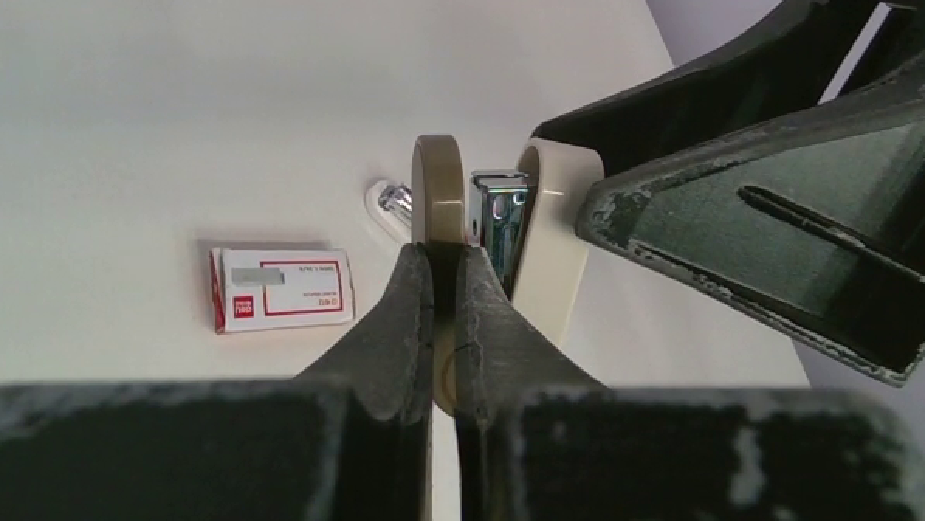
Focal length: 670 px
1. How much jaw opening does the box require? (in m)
About 0.037 m.
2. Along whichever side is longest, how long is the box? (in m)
Maybe 0.069 m.
